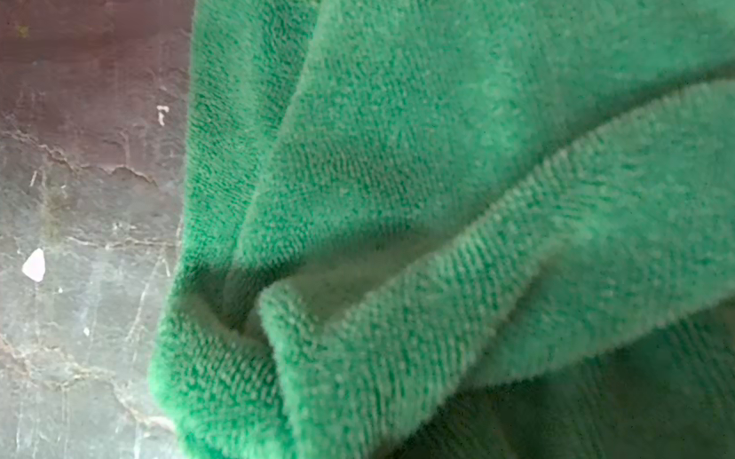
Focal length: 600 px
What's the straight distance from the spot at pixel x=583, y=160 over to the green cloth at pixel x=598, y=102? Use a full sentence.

The direct distance between the spot at pixel x=583, y=160 and the green cloth at pixel x=598, y=102 works out to 17 mm.

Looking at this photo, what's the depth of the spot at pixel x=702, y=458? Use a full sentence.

From where the picture was taken, the spot at pixel x=702, y=458 is about 98 mm away.

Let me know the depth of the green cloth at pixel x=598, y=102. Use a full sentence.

The distance between the lens and the green cloth at pixel x=598, y=102 is 102 mm.

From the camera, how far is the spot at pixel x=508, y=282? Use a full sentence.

The spot at pixel x=508, y=282 has a depth from the camera of 90 mm.

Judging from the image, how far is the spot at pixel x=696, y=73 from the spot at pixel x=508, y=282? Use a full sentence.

From the spot at pixel x=696, y=73 to the spot at pixel x=508, y=282 it is 45 mm.

